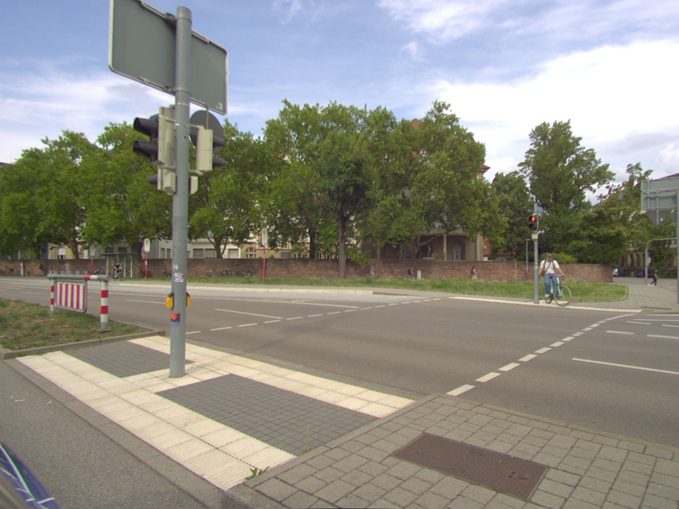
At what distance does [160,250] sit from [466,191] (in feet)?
159

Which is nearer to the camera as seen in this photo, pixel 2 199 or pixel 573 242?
pixel 2 199

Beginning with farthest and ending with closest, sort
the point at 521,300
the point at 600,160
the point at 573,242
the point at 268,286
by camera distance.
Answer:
the point at 573,242 → the point at 600,160 → the point at 268,286 → the point at 521,300

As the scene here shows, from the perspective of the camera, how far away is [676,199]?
1745 cm

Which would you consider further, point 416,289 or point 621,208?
point 621,208

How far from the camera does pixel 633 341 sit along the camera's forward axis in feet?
24.5

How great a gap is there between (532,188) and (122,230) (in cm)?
5583

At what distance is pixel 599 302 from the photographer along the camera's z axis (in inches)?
653

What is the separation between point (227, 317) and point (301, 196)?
31.7m

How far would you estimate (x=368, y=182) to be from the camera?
27.7 meters

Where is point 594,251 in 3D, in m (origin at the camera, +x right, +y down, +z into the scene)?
(31.70, -0.37, 52.07)

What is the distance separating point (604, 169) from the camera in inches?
2172

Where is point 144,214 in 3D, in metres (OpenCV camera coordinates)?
(-20.24, -3.98, 44.27)

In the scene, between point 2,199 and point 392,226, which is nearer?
point 392,226

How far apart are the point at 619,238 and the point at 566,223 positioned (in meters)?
6.86

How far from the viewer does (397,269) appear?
46103mm

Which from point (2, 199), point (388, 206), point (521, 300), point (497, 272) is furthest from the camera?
point (2, 199)

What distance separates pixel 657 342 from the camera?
7.26 metres

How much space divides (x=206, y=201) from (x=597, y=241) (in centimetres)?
4959

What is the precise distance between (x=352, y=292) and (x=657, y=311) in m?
11.4

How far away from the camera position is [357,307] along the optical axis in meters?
13.5

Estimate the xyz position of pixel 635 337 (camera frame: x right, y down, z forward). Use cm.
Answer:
(546, 149, 772)

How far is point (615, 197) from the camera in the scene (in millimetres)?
52473
